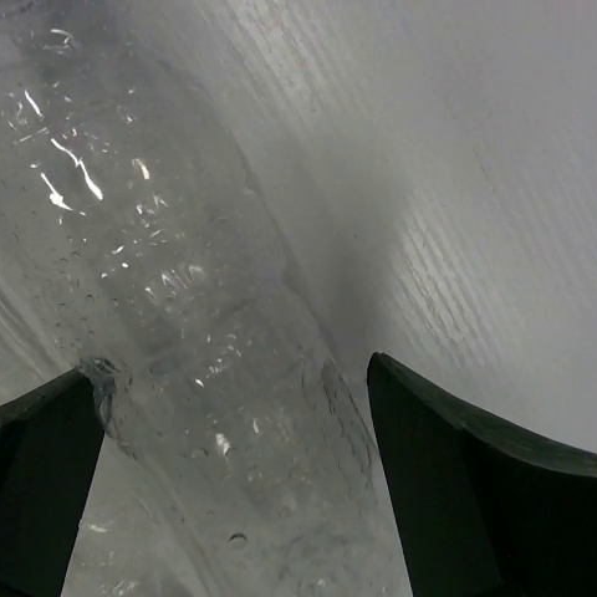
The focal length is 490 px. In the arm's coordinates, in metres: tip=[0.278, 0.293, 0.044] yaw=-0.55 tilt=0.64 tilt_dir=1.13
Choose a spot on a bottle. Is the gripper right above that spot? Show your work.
Bottle: at (102, 167)
Spot straight below the gripper: (241, 358)
Offset right in the picture ≈ -0.040 m
Offset up in the picture ≈ 0.059 m
Picture right, in the arm's axes = (cos(yaw), sin(yaw)) = (cos(-0.55), sin(-0.55)) = (0.853, -0.523)
Picture up, in the arm's axes = (-sin(yaw), cos(yaw)) = (0.523, 0.853)
Move = offset right × picture right + offset up × picture up = -0.040 × (0.853, -0.523) + 0.059 × (0.523, 0.853) = (-0.003, 0.071) m
Goal = tip + move = (0.278, 0.293) + (-0.003, 0.071) = (0.275, 0.364) m
Distance to move = √((-0.003)² + 0.071²) = 0.071 m
Lined up (within 0.02 m)? 0.071 ≥ 0.02, so no
